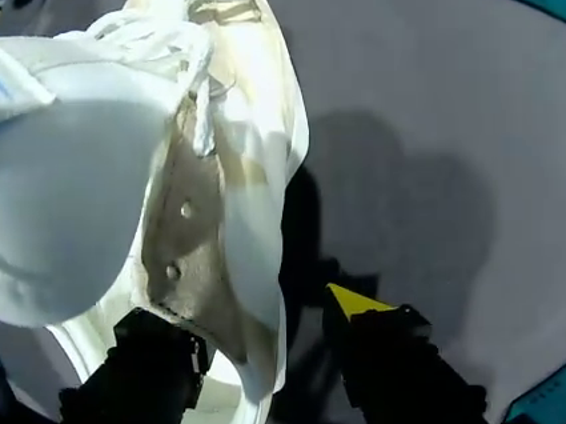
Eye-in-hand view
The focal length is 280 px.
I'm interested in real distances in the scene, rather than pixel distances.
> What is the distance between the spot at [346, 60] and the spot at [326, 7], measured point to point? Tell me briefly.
They're about 4.6 cm apart.
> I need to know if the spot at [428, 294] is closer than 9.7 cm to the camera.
No
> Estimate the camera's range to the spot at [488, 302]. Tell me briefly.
I'd say 16.3 cm.
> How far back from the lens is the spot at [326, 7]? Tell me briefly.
Around 15.7 cm.
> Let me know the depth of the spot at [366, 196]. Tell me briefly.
Estimated at 16.3 cm.
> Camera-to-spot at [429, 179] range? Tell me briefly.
About 16.1 cm from the camera.
